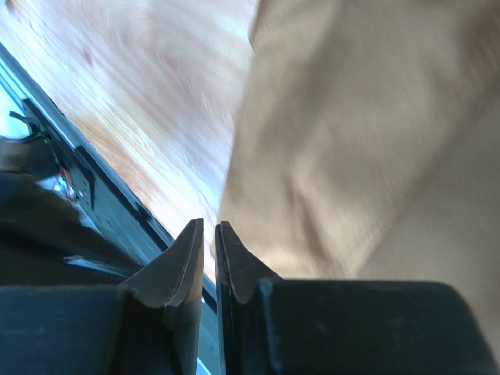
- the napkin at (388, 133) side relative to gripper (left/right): right
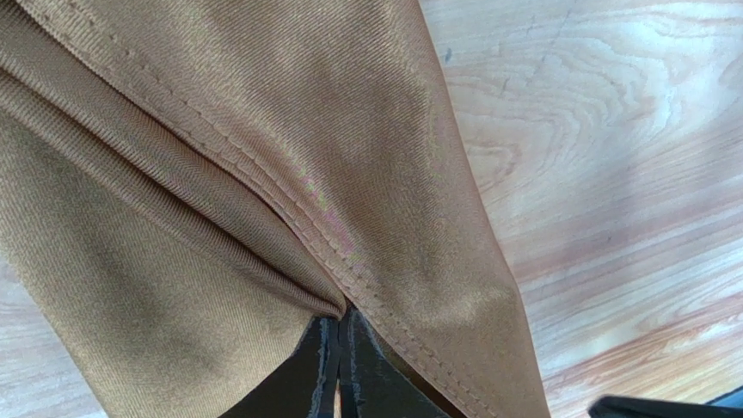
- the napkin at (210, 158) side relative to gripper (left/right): left
